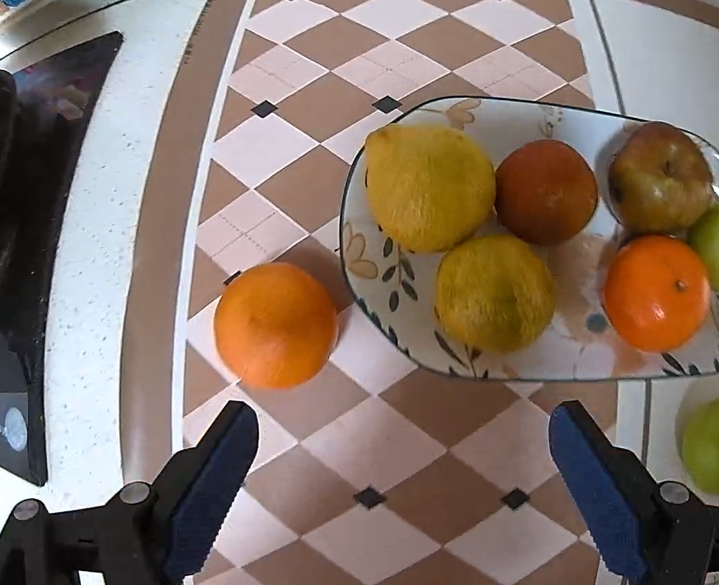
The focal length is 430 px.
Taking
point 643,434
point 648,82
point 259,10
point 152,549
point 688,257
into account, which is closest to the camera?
point 152,549

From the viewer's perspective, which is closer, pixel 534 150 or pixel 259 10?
pixel 534 150

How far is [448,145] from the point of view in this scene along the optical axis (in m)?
0.17

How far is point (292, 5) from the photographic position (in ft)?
0.93

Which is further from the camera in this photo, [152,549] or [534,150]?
[534,150]

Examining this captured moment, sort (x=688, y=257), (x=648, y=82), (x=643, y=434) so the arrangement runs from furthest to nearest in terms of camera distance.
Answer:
(x=648, y=82)
(x=643, y=434)
(x=688, y=257)

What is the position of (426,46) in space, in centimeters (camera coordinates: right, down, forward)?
(4.4, -17.5, 26.3)

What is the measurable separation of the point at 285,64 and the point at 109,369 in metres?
0.25

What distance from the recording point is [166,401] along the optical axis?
0.803 feet

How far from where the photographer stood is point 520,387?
0.22 metres

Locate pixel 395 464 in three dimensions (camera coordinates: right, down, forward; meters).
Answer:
(0.019, 0.096, 0.223)

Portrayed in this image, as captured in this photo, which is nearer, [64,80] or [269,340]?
[269,340]

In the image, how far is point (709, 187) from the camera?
16.5 centimetres

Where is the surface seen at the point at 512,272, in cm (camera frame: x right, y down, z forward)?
(6.4, -0.9, 17.0)

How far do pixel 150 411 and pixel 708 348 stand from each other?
1.155 feet

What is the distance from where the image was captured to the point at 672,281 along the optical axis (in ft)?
0.54

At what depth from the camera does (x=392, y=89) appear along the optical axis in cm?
26.0

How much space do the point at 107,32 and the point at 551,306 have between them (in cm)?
45.8

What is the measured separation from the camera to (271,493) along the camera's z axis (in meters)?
0.23

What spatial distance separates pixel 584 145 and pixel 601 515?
0.22 meters

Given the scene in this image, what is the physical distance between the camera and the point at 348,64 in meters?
0.27

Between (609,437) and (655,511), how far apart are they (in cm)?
17.8

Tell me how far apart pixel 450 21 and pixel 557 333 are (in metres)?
0.23
